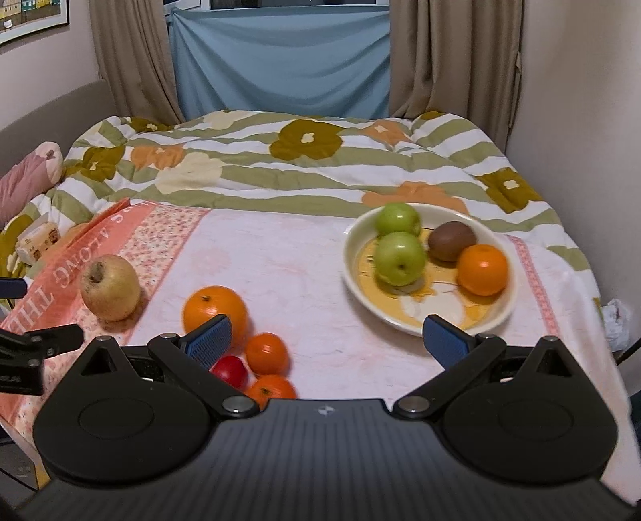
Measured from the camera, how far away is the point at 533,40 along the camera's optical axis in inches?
32.13

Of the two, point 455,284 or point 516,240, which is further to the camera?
point 516,240

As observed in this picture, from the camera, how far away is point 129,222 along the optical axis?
1.320 ft

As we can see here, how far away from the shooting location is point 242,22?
115.0 centimetres

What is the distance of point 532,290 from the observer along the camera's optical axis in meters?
0.297

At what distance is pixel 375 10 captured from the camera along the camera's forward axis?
1085 mm

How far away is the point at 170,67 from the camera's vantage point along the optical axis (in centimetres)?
119.7

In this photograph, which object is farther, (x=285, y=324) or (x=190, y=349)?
(x=285, y=324)

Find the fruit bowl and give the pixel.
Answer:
[355,276]

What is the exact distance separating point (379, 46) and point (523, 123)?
30.78 inches

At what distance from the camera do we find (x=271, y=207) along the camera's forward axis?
29.67 inches

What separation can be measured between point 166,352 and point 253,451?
4.9 cm

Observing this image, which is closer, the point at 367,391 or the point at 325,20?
the point at 367,391

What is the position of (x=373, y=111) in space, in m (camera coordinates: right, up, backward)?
(0.255, 0.707, -1.439)

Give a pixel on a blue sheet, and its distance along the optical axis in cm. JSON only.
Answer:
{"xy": [281, 59], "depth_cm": 128.7}

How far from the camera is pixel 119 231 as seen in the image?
38.5 cm

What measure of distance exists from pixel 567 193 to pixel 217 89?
1.714 metres

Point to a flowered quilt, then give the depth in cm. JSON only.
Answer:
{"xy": [281, 159], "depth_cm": 93.1}

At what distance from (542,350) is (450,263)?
0.271 meters

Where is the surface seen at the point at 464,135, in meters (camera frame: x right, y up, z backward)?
(0.524, 0.416, -0.980)
